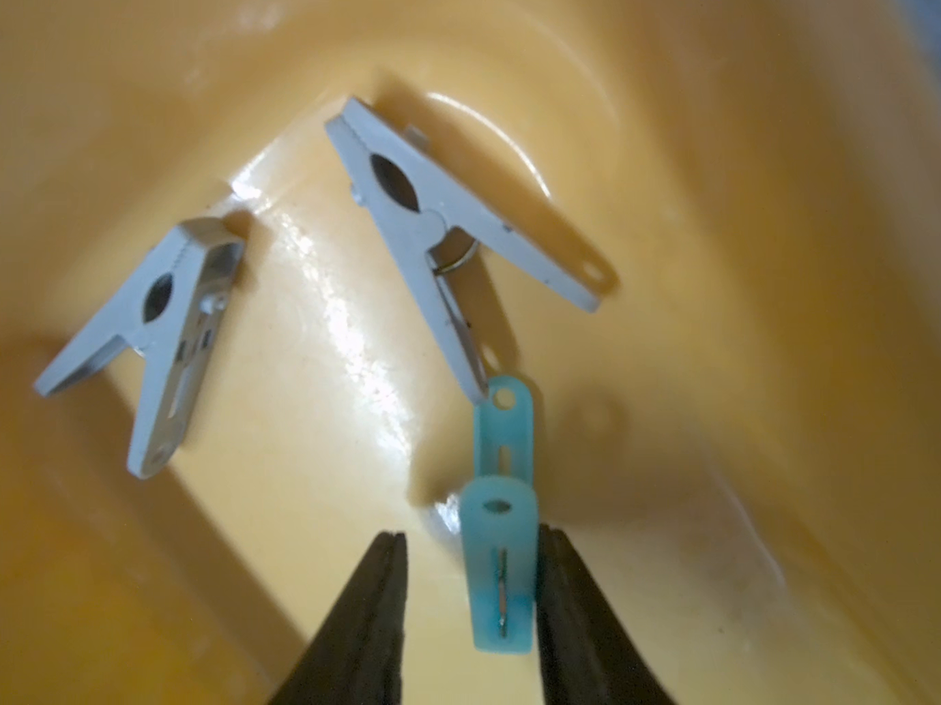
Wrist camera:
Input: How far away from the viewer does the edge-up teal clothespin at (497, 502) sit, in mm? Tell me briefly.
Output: Roughly 87mm from the viewpoint.
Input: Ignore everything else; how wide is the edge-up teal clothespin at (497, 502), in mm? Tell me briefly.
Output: 15mm, roughly.
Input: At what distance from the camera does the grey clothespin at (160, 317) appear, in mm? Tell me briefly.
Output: About 92mm from the camera.
